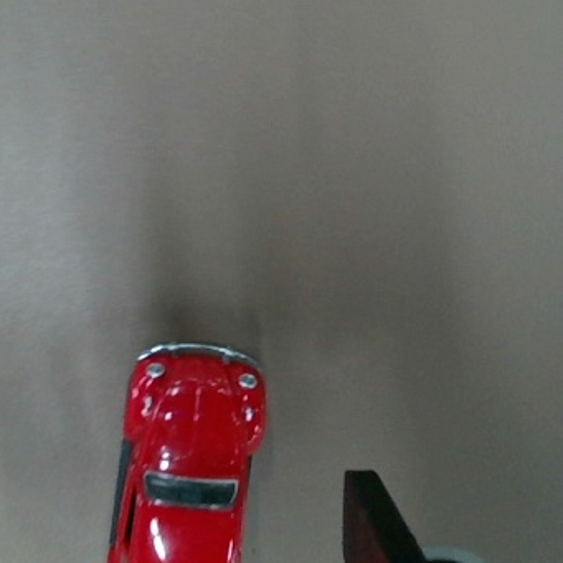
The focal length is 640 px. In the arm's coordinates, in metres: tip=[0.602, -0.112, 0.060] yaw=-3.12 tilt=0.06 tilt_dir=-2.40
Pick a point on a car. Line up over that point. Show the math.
Car: at (193, 426)
Spot straight below the gripper: (157, 451)
Gap right in the picture ≈ 0.010 m
Gap up in the picture ≈ 0.007 m
Picture right, in the arm's axes = (cos(yaw), sin(yaw)) = (cos(-3.12), sin(-3.12)) = (-1.000, -0.022)
Picture up, in the arm's axes = (-sin(yaw), cos(yaw)) = (0.022, -1.000)
Move = gap right × picture right + gap up × picture up = 0.010 × (-1.000, -0.022) + 0.007 × (0.022, -1.000) = (-0.010, -0.007) m
Target = tip + move = (0.602, -0.112) + (-0.010, -0.007) = (0.592, -0.119) m
Length of the move = √((-0.010)² + (-0.007)²) = 0.012 m
Already lined up (within 0.02 m)? 0.012 < 0.02, so yes
